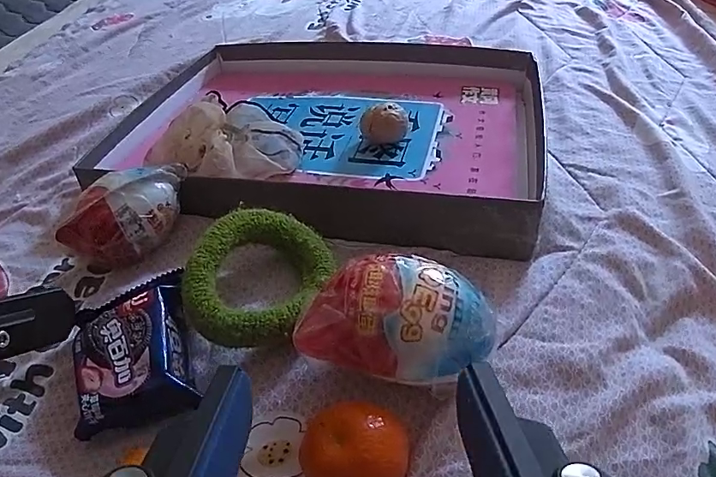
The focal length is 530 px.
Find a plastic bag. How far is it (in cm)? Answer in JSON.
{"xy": [394, 317], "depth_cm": 18.8}
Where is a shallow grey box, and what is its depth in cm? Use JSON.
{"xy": [465, 224], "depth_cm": 27.0}
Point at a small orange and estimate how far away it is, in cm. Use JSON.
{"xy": [355, 449], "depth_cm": 17.1}
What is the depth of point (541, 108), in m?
0.33
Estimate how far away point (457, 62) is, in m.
0.44
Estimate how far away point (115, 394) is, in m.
0.20
